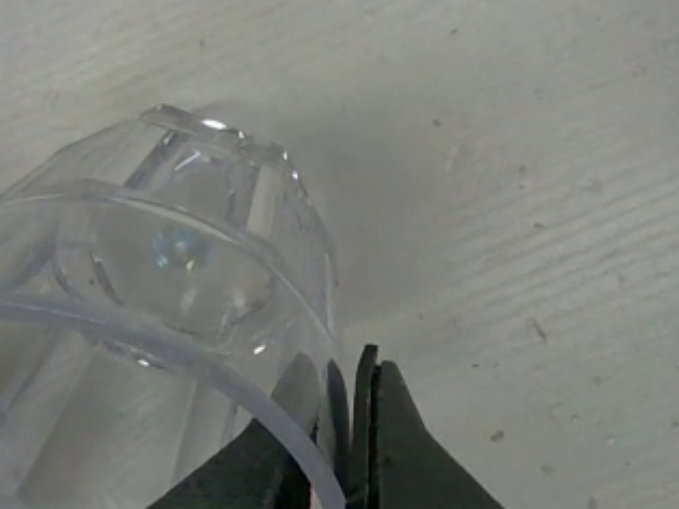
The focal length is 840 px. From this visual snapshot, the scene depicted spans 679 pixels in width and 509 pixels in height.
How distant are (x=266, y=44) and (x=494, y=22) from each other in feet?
0.170

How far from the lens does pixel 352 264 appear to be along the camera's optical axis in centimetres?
20.4

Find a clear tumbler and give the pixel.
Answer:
(147, 309)

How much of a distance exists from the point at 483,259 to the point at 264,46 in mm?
71

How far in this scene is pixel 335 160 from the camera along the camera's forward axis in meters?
0.198

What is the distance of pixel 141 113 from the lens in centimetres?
19.9

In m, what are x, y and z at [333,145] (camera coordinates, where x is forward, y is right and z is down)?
(0.197, -0.001, -0.025)

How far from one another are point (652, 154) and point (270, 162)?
3.49 inches

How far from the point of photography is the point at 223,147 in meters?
0.198

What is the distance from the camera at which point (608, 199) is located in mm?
195

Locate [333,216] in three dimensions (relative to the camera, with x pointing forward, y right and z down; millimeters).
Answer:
(202, -1, -9)

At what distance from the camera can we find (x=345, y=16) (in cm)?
19.1

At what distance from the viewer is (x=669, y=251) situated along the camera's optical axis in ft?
0.645

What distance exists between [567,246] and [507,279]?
0.053ft

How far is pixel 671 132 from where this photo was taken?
0.190m
